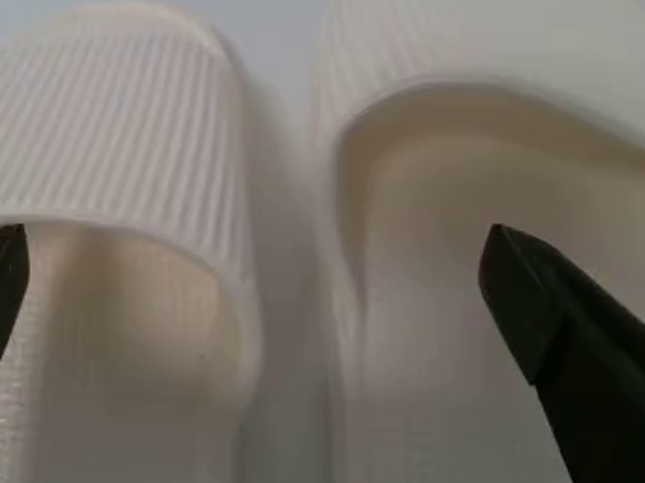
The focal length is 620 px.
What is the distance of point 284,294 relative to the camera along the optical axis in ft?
0.592

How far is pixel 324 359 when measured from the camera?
6.77 inches

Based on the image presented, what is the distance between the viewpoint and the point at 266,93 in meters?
0.223

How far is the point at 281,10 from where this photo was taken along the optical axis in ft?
0.796

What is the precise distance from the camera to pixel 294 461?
0.157 metres

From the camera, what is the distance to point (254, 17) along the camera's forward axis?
0.241m
